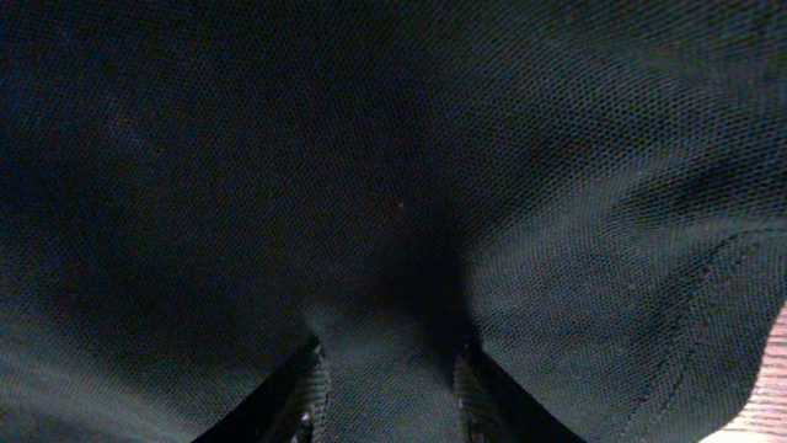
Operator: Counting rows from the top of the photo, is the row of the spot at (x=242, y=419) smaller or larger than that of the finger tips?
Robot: The row number is larger for the spot at (x=242, y=419).
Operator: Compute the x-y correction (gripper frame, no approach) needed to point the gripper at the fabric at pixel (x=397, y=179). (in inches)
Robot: Shift 0.1 in to the right and 1.8 in up.
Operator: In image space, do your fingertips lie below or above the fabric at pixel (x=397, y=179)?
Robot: The fingertips appear below the fabric at pixel (x=397, y=179) in the frame.
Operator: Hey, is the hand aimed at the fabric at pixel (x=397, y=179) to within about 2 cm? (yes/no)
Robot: no
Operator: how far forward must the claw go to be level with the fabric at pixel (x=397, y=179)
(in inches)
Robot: Around 0.2 in to go.
